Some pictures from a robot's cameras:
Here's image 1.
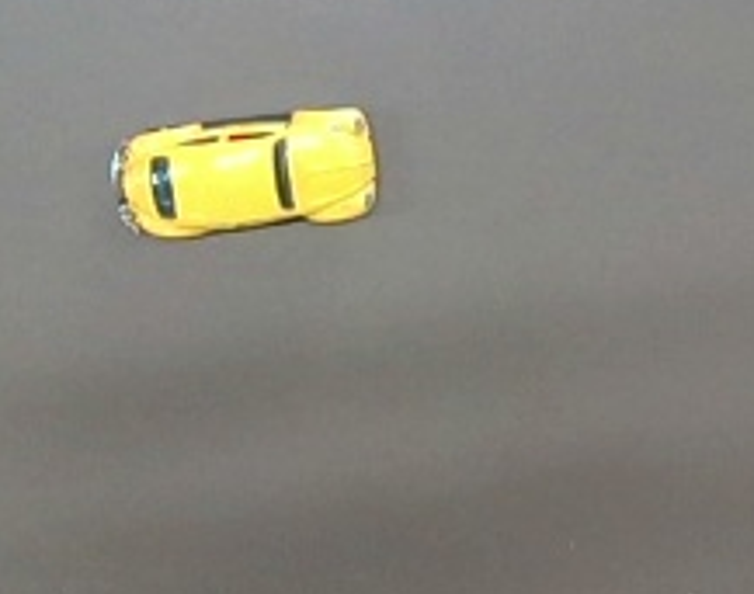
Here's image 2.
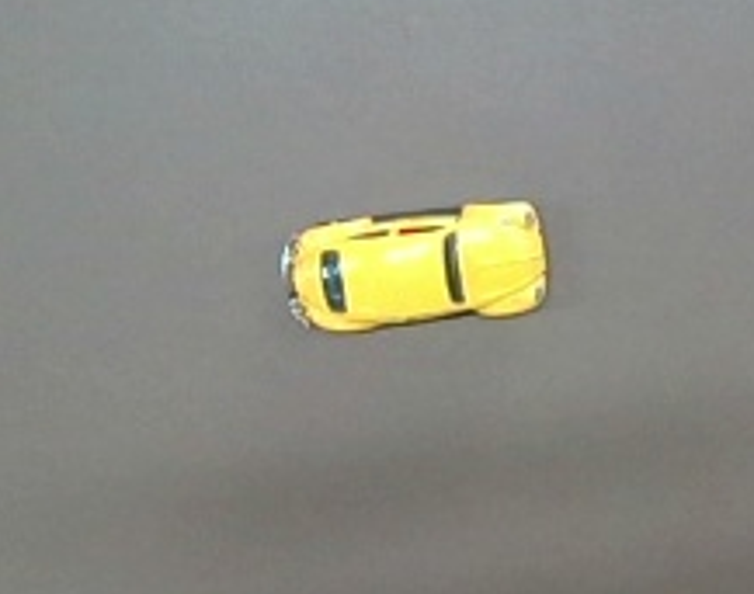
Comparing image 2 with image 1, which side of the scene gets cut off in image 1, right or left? left
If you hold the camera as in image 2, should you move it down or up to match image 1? down
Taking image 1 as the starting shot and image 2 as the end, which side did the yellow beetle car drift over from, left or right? left
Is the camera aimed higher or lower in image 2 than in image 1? higher
